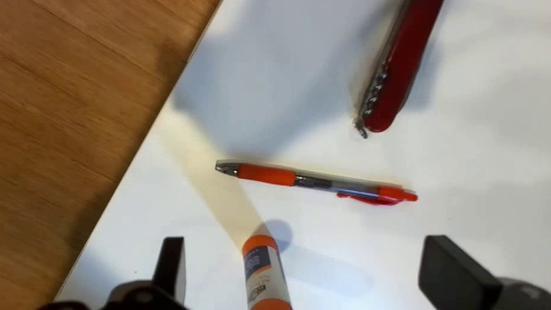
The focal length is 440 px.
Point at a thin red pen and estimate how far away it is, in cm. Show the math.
Pixel: (315, 183)
Edges: (215, 168), (417, 199)
Apparent size = √((417 − 215)² + (199 − 168)²) = 204 px
Physical size ≈ 14.4 cm
Depth = focal length × physical size ÷ apparent size = 440 × 14.4 ÷ 204 = 31.1 cm
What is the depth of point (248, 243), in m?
0.328
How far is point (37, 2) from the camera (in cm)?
96.9
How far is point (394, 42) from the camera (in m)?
0.270
